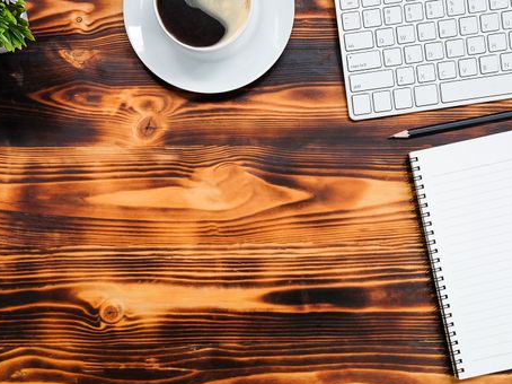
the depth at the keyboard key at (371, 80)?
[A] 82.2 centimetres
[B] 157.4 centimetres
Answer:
[A] 82.2 centimetres
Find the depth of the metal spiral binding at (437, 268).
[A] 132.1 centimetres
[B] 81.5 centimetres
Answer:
[B] 81.5 centimetres
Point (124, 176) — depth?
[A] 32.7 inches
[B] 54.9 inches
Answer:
[A] 32.7 inches
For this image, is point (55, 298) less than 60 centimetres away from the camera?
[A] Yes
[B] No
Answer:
[B] No
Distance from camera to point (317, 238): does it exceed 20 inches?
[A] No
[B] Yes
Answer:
[B] Yes
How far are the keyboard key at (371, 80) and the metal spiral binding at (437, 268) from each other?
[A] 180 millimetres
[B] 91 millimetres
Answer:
[A] 180 millimetres
